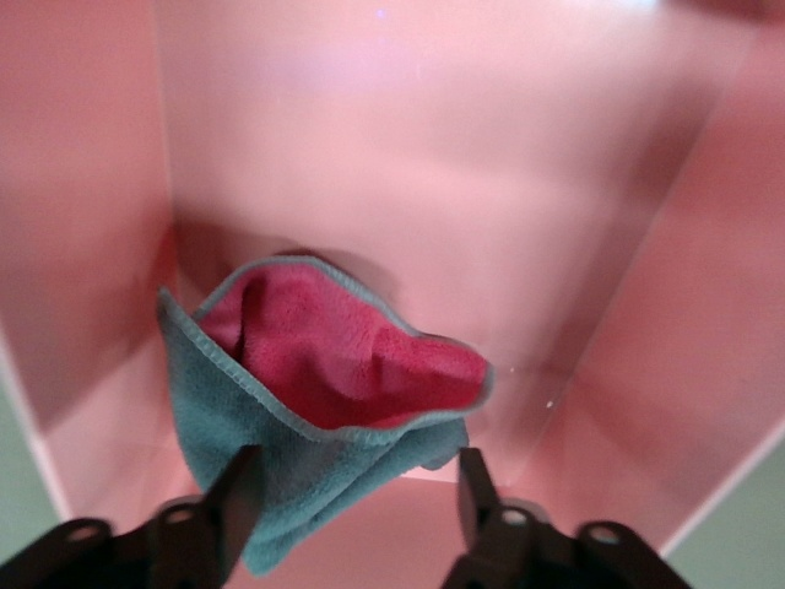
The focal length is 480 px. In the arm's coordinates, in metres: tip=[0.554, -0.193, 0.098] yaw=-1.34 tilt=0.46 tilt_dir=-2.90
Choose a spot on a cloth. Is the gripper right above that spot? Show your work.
Cloth: at (330, 356)
Where the gripper would land: (365, 439)
Error right in the image ≈ -0.020 m
Error up in the image ≈ -0.011 m (measured parallel to the ground, though from here the point appears above the landing spot)
Image right, in the arm's axes = (cos(yaw), sin(yaw)) = (cos(-1.34), sin(-1.34)) = (0.229, -0.973)
Image up, in the arm's axes = (-sin(yaw), cos(yaw)) = (0.973, 0.229)
Move = error right × image right + error up × image up = -0.020 × (0.229, -0.973) + (-0.011) × (0.973, 0.229) = (-0.015, 0.017) m
Target = tip + move = (0.554, -0.193) + (-0.015, 0.017) = (0.539, -0.176) m
Length of the move = √((-0.015)² + 0.017²) = 0.023 m
Lined up (within 0.02 m)? 0.023 ≥ 0.02, so no
